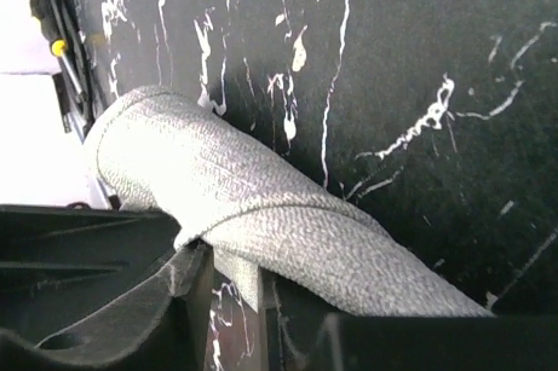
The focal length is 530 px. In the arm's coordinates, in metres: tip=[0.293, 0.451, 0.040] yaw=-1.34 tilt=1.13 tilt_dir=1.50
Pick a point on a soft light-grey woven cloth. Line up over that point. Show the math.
Soft light-grey woven cloth: at (182, 167)
Spot straight below the gripper: (294, 223)
Offset right in the picture: about -0.014 m
Offset up in the picture: about 0.020 m
Picture right, in the arm's axes = (cos(yaw), sin(yaw)) = (cos(-1.34), sin(-1.34)) = (0.229, -0.973)
Picture up, in the arm's axes = (-sin(yaw), cos(yaw)) = (0.973, 0.229)
Move = offset right * picture right + offset up * picture up = -0.014 * (0.229, -0.973) + 0.020 * (0.973, 0.229) = (0.016, 0.018) m
Target = tip + move = (0.293, 0.451) + (0.016, 0.018) = (0.309, 0.469) m
Length of the move = sqrt(0.016^2 + 0.018^2) = 0.024 m
Already lined up (within 0.02 m)? 0.024 >= 0.02, so no
